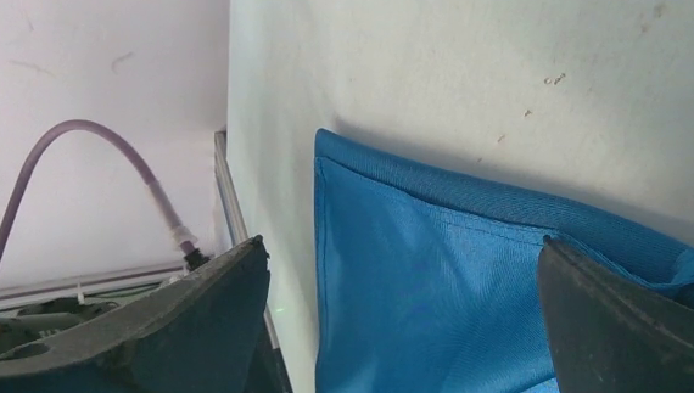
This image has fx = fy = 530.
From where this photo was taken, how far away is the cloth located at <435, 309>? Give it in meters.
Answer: Around 0.220 meters.
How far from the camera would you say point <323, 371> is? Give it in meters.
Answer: Somewhere near 0.342 meters.
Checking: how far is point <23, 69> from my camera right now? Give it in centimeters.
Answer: I'd estimate 64.8 centimeters.
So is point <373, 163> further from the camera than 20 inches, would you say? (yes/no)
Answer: No.
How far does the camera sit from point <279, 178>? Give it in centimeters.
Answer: Approximately 45.4 centimeters.
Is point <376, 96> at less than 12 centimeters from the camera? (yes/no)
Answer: No.
